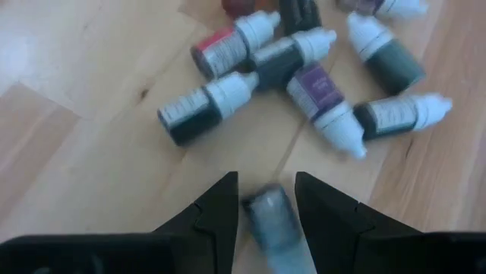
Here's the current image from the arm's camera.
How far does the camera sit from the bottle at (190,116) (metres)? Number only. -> 0.103
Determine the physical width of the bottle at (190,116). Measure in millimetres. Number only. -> 17
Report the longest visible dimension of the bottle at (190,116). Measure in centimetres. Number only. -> 4.6
